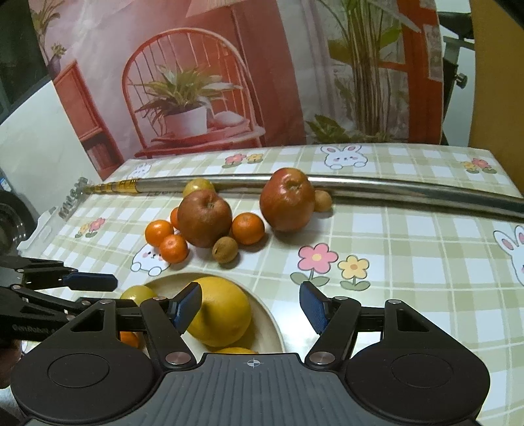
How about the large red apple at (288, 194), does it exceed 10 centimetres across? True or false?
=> false
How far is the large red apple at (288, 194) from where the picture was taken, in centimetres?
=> I'd estimate 25.3 centimetres.
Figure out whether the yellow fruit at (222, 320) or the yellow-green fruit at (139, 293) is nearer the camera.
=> It looks like the yellow fruit is nearer.
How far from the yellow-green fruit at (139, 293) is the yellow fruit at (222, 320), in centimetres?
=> I get 9.2 centimetres.
